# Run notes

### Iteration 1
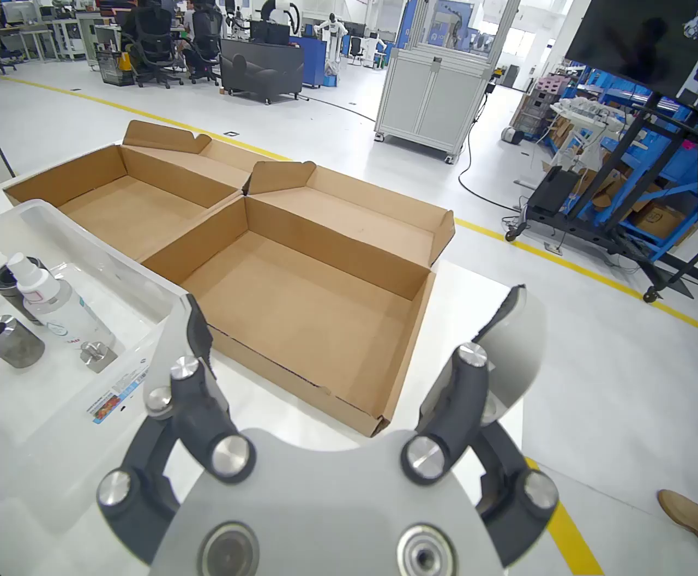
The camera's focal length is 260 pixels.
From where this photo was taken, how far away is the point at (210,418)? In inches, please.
2.7 inches
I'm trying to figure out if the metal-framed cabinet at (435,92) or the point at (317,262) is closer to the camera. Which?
the point at (317,262)
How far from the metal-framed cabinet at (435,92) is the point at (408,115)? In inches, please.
11.1 inches
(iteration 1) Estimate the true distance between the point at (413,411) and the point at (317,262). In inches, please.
10.1 inches

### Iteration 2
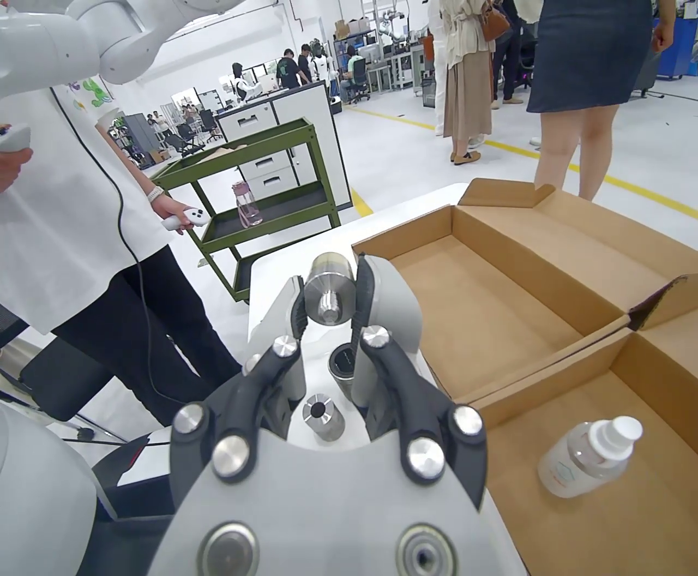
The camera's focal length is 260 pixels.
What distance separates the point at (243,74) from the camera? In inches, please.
201.0 inches
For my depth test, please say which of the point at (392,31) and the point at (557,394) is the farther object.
the point at (392,31)

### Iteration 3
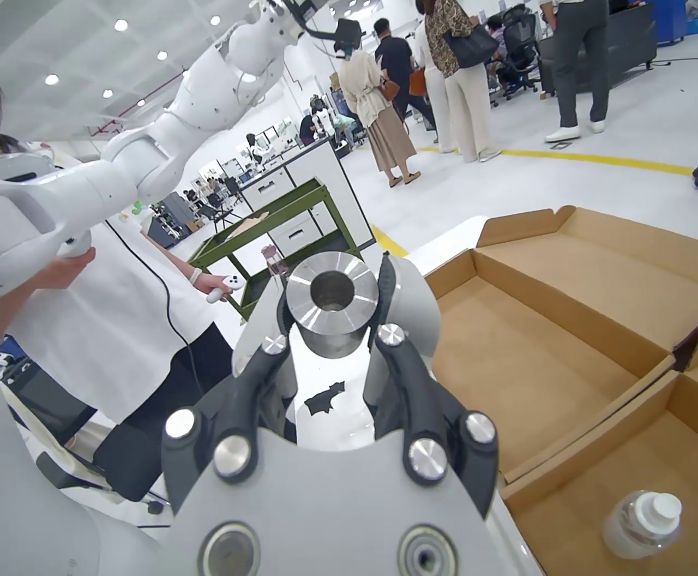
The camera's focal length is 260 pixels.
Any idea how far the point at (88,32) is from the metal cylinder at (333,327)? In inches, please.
231.5 inches
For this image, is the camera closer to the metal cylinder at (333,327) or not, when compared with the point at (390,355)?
no
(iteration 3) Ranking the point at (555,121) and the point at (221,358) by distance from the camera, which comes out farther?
the point at (555,121)
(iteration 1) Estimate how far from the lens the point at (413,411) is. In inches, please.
11.7 inches
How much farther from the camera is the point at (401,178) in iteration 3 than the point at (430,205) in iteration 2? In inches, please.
94.3 inches
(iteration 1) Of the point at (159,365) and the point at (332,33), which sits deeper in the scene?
the point at (332,33)
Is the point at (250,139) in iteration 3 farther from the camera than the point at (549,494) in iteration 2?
yes
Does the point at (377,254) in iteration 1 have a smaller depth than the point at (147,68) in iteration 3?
yes
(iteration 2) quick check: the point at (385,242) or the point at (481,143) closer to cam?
the point at (385,242)
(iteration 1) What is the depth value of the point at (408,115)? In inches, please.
90.9 inches
